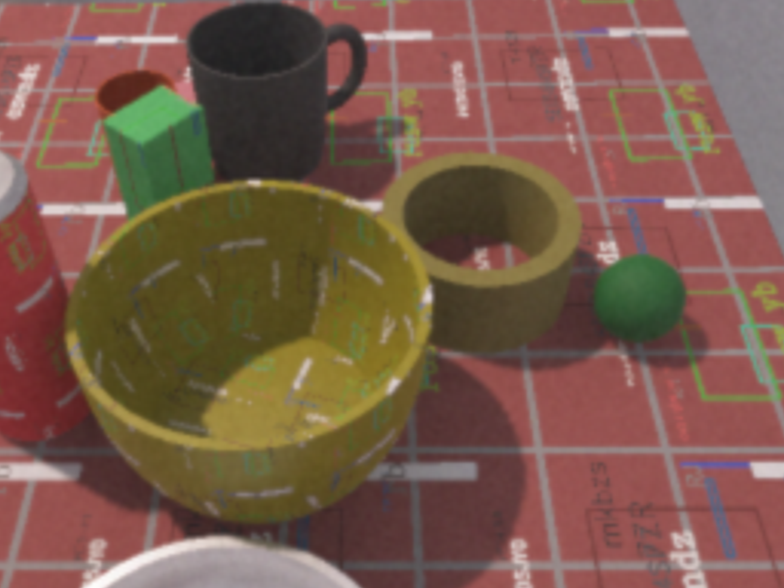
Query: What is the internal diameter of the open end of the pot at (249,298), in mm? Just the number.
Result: 137
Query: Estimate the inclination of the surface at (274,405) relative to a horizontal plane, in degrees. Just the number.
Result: 0
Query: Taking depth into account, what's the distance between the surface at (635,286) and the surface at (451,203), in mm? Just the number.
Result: 111
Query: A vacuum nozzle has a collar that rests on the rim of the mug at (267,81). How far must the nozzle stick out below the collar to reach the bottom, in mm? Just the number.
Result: 71
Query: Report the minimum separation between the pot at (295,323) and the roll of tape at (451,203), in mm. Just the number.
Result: 17
